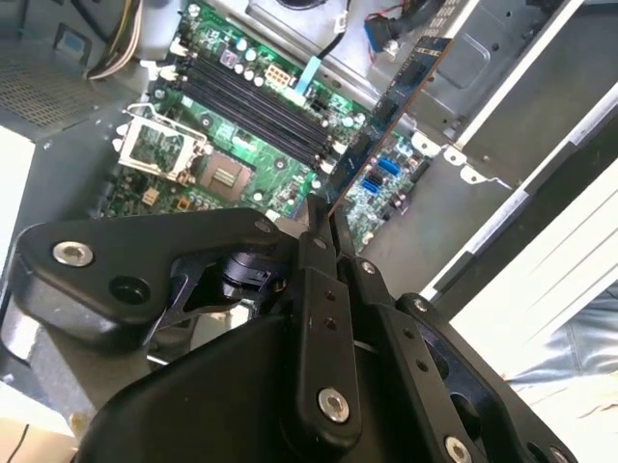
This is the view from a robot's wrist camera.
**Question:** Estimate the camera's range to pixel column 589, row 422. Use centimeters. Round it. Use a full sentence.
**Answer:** Along the camera's viewing axis, pixel column 589, row 422 is 88 centimeters out.

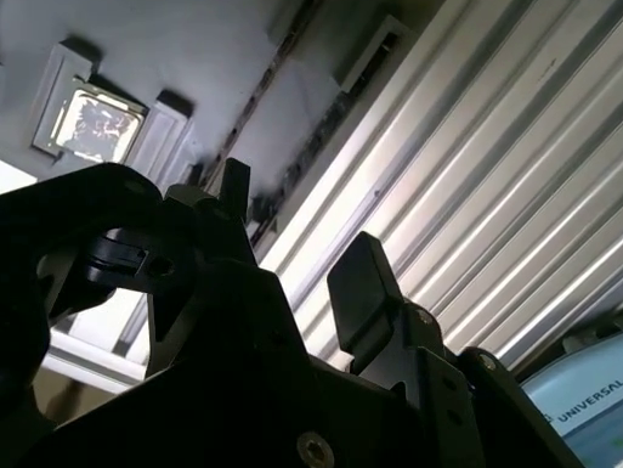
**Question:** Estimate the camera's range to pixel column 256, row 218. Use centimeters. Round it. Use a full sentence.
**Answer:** Along the camera's viewing axis, pixel column 256, row 218 is 25 centimeters out.

